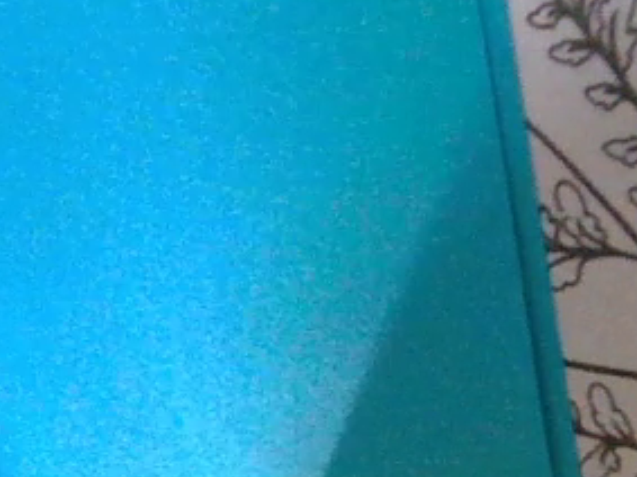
Can you tell how far the sheet at (174,205) is from the camera? In this image, the depth of the sheet at (174,205) is roughly 8.3 centimeters.
how far the sheet at (174,205) from the surface at (525,248) Measured in 3D, the distance from the sheet at (174,205) to the surface at (525,248) is 3.5 centimeters.
What distance is the surface at (214,219) from the camera at? Along the camera's viewing axis, the surface at (214,219) is 8.1 centimeters out.
What distance separates the surface at (545,237) from the camera? The camera sees the surface at (545,237) at a depth of 6.2 centimeters.
Is the surface at (568,345) at less than 10 centimeters from the camera? Write 1 for yes and 0 for no. 1
